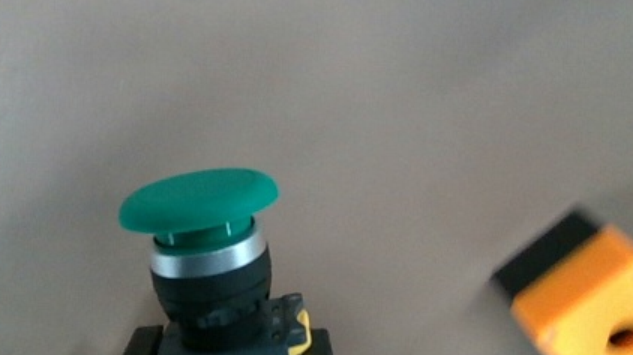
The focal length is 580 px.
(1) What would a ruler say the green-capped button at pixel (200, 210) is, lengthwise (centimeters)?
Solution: 3.6 centimeters
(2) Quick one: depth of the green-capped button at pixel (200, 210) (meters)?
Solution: 0.133 meters
